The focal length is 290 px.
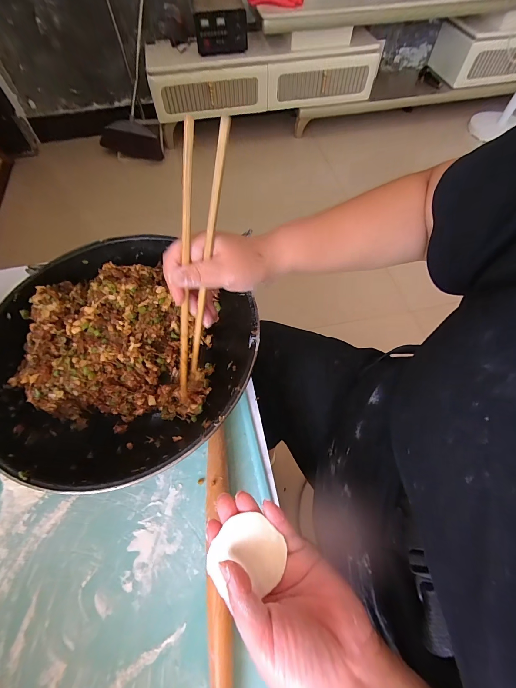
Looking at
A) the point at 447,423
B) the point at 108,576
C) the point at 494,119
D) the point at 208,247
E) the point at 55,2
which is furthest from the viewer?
the point at 494,119

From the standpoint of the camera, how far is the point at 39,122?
1707 mm

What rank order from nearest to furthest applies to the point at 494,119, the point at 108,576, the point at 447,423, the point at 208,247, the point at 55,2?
the point at 447,423 → the point at 208,247 → the point at 108,576 → the point at 55,2 → the point at 494,119

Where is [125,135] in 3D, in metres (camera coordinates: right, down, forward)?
(-0.741, -1.169, 1.637)

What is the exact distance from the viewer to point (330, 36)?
4.503ft

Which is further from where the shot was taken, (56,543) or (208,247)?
(56,543)

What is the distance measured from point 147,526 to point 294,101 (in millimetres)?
2032

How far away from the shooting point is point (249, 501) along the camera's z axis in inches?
9.20

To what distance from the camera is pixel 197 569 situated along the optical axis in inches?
11.79

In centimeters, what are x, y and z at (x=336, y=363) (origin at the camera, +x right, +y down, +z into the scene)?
(11.7, 2.9, 43.7)

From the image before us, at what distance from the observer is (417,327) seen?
1.06 m

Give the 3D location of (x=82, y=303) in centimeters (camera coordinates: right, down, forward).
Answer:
(-22.9, -5.3, 38.0)

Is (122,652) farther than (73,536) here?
No

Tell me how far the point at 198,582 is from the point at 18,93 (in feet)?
7.80

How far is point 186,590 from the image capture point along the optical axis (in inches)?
11.46

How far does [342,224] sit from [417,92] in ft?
6.93

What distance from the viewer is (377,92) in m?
1.60

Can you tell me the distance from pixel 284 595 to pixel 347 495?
0.11m

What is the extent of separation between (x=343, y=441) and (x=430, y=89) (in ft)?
7.32

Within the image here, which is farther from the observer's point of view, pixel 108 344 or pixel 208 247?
pixel 108 344

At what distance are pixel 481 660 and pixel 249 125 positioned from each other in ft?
6.85

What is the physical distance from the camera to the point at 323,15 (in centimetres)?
131.1

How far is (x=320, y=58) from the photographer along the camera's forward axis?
4.677 feet
